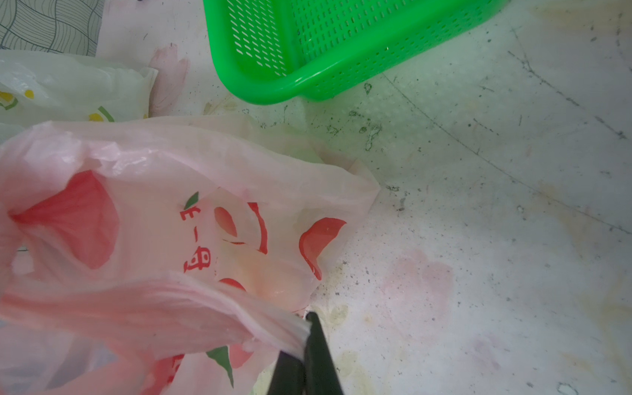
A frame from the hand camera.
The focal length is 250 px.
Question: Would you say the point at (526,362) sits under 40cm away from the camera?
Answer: Yes.

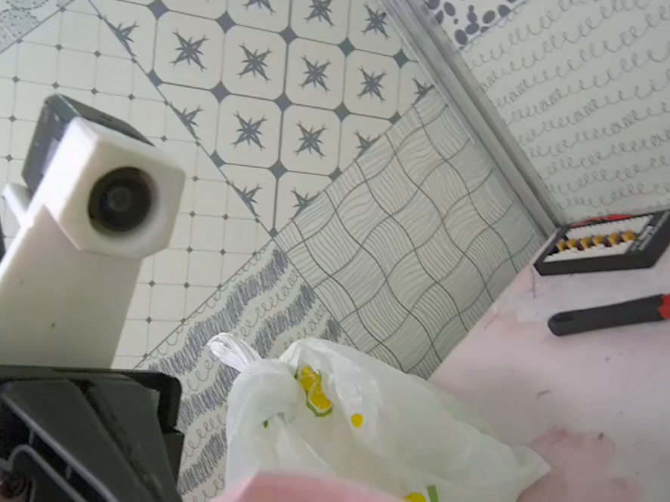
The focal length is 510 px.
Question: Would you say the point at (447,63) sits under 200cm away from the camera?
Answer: Yes.

